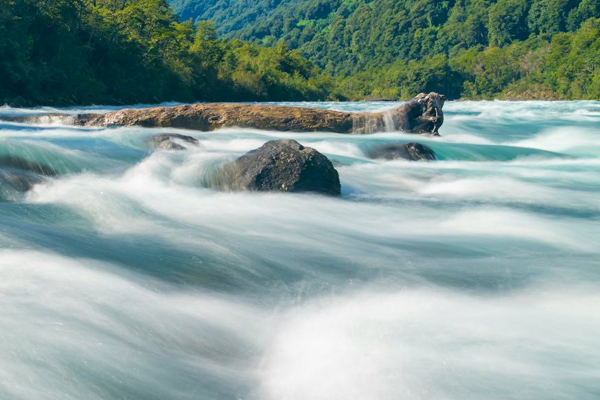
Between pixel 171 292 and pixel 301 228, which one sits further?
pixel 301 228

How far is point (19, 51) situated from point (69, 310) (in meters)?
38.8

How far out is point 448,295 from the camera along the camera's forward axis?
7.10 meters

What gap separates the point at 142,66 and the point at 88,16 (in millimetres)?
7382

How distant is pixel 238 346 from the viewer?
551 cm

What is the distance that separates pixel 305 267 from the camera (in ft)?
25.2

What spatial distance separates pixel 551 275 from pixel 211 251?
3.83 metres

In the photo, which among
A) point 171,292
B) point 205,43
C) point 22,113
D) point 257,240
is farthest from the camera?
point 205,43

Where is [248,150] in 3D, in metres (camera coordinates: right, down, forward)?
(-1.16, -1.09, 14.10)

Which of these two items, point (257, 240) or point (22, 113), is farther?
point (22, 113)

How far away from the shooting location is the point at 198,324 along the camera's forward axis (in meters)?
5.78

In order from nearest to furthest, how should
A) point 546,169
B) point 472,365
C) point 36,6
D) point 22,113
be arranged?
1. point 472,365
2. point 546,169
3. point 22,113
4. point 36,6

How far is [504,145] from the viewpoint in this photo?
20401 mm

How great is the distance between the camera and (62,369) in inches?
175

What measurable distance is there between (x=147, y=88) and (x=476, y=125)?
1269 inches

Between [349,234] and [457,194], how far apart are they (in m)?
3.81

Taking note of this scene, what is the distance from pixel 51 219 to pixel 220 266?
2.78 m

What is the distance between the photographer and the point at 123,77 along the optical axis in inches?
2127

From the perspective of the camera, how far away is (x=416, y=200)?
11.9 meters

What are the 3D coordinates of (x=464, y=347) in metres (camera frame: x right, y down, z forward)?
(1.23, 1.12, 5.70)

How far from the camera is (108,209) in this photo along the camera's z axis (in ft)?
30.4

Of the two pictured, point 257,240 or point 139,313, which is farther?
point 257,240

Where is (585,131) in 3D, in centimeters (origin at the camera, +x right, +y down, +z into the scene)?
(1165, -310, 2962)
